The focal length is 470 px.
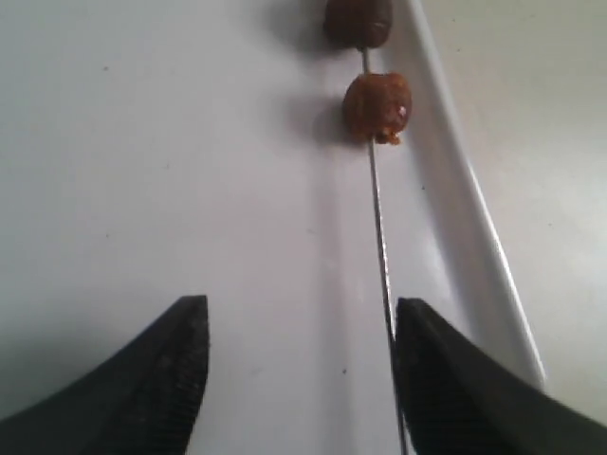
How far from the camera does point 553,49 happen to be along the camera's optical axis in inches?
9.47

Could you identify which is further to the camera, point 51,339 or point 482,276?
point 482,276

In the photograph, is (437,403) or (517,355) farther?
(517,355)

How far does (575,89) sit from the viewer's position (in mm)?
241

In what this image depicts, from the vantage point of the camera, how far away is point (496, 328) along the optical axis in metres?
0.185

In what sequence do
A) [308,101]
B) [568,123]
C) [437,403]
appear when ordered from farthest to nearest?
[568,123] > [308,101] > [437,403]

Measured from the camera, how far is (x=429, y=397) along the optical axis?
94 mm

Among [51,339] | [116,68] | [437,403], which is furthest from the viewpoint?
[116,68]

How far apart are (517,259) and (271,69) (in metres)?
0.131

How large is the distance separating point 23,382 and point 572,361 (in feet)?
0.679

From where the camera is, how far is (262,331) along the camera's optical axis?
0.153m

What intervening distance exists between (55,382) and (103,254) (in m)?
0.036

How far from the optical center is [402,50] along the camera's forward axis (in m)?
0.198

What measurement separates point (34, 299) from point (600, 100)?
0.889 ft

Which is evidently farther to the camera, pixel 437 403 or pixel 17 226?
pixel 17 226

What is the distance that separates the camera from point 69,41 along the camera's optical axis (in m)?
0.148

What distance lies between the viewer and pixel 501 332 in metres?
0.185

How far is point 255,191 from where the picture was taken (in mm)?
161

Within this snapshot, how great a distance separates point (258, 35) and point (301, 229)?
2.91 inches

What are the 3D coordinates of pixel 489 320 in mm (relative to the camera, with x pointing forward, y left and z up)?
(185, -74, -45)

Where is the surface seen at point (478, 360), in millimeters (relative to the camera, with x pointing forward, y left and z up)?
(87, -33, -29)

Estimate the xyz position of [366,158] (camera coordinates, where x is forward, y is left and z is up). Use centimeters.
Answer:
(18.2, -2.5, 1.9)

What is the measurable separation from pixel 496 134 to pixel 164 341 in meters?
0.179
